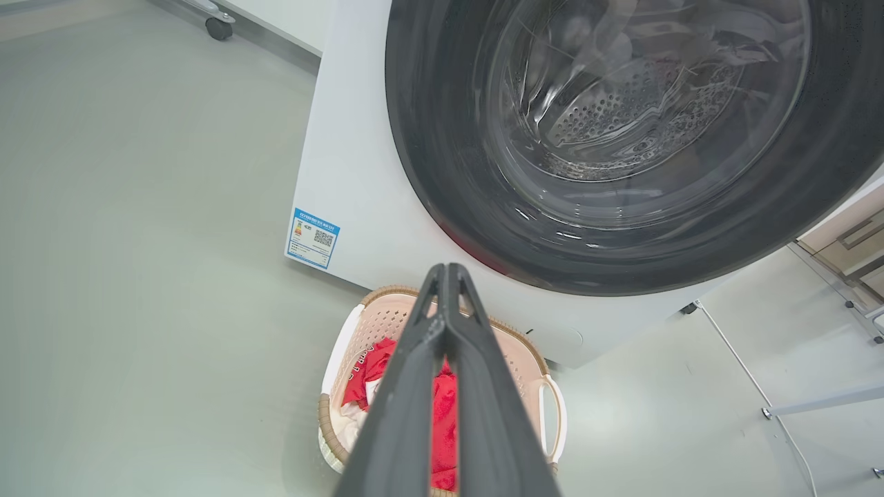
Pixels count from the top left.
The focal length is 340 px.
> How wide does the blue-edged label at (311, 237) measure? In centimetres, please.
6.9 centimetres
